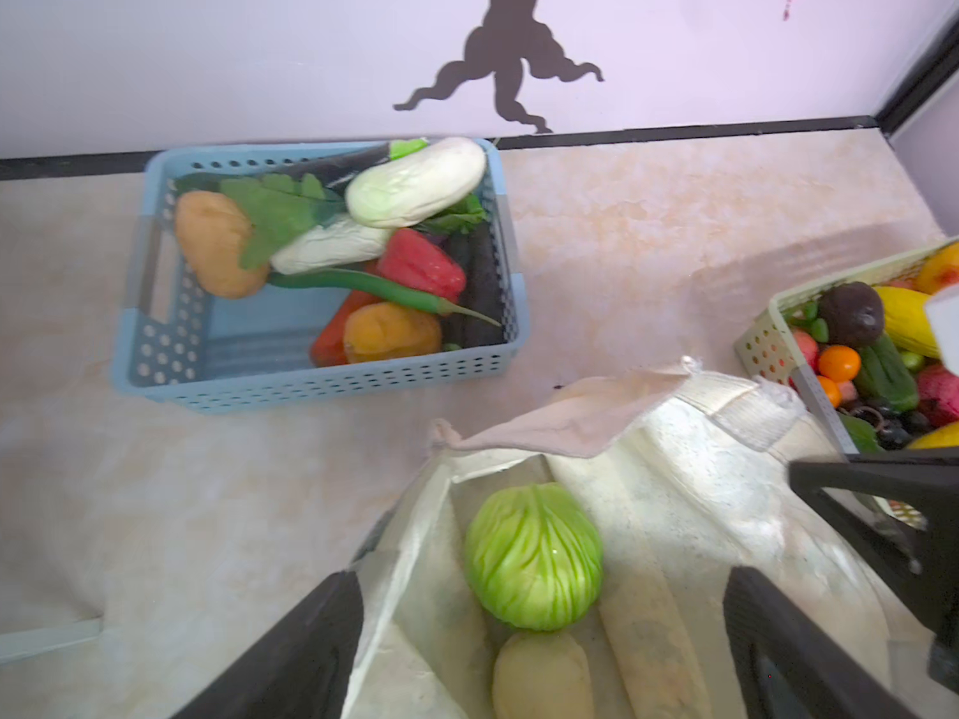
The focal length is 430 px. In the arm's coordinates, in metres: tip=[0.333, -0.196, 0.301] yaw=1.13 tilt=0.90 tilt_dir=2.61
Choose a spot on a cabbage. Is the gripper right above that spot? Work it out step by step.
Cabbage: at (530, 540)
Spot straight below the gripper: (500, 577)
Error right in the image ~ 0.019 m
Error up in the image ~ 0.020 m
Image right, in the arm's axes = (cos(yaw), sin(yaw)) = (cos(1.13), sin(1.13)) = (0.427, 0.904)
Image up, in the arm's axes = (-sin(yaw), cos(yaw)) = (-0.904, 0.427)
Move = error right * image right + error up * image up = 0.019 * (0.427, 0.904) + 0.020 * (-0.904, 0.427) = (-0.010, 0.026) m
New position = tip + move = (0.333, -0.196) + (-0.010, 0.026) = (0.323, -0.170) m
Length of the move = sqrt((-0.010)**2 + 0.026**2) = 0.028 m
Lined up (within 0.02 m)? 0.028 >= 0.02, so no
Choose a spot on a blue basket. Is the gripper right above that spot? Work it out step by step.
Blue basket: at (215, 356)
Spot straight below the gripper: (500, 577)
Error right in the image ~ -0.257 m
Error up in the image ~ 0.168 m
Image right, in the arm's axes = (cos(yaw), sin(yaw)) = (cos(1.13), sin(1.13)) = (0.427, 0.904)
Image up, in the arm's axes = (-sin(yaw), cos(yaw)) = (-0.904, 0.427)
Move = error right * image right + error up * image up = -0.257 * (0.427, 0.904) + 0.168 * (-0.904, 0.427) = (-0.262, -0.161) m
New position = tip + move = (0.333, -0.196) + (-0.262, -0.161) = (0.071, -0.357) m
Length of the move = sqrt((-0.262)**2 + (-0.161)**2) = 0.308 m
Lined up (within 0.02 m)? 0.308 >= 0.02, so no
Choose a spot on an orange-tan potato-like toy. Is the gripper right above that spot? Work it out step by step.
Orange-tan potato-like toy: at (211, 221)
Spot straight below the gripper: (500, 577)
Error right in the image ~ -0.243 m
Error up in the image ~ 0.248 m
Image right, in the arm's axes = (cos(yaw), sin(yaw)) = (cos(1.13), sin(1.13)) = (0.427, 0.904)
Image up, in the arm's axes = (-sin(yaw), cos(yaw)) = (-0.904, 0.427)
Move = error right * image right + error up * image up = -0.243 * (0.427, 0.904) + 0.248 * (-0.904, 0.427) = (-0.328, -0.114) m
New position = tip + move = (0.333, -0.196) + (-0.328, -0.114) = (0.005, -0.310) m
Length of the move = sqrt((-0.328)**2 + (-0.114)**2) = 0.347 m
Lined up (within 0.02 m)? 0.347 >= 0.02, so no
